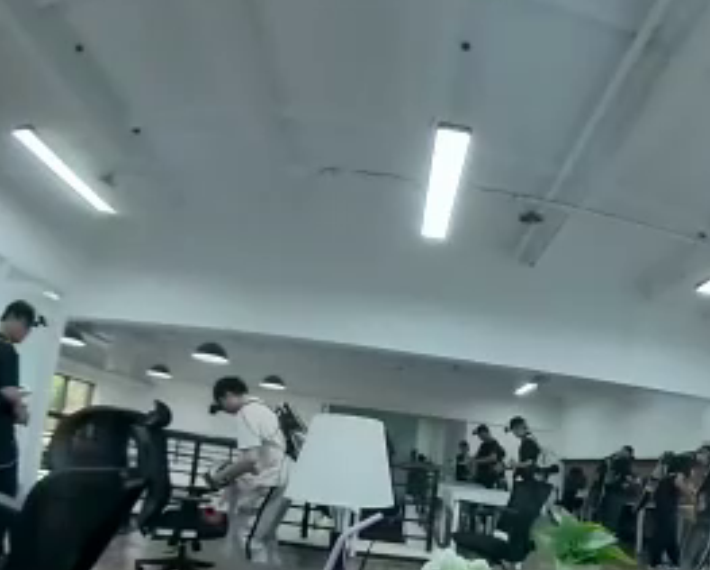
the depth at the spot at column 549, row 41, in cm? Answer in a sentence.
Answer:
Along the camera's viewing axis, the spot at column 549, row 41 is 245.5 centimeters out.
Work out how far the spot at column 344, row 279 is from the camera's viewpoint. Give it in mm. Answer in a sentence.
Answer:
The range from the camera to the spot at column 344, row 279 is 4469 millimeters.
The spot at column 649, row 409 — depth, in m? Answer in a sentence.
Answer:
In this image, the depth of the spot at column 649, row 409 is roughly 4.360 meters.
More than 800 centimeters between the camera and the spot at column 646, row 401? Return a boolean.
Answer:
false
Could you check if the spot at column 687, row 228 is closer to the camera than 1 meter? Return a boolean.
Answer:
false
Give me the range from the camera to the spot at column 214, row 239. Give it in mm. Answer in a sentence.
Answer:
The spot at column 214, row 239 is at a depth of 4799 millimeters.
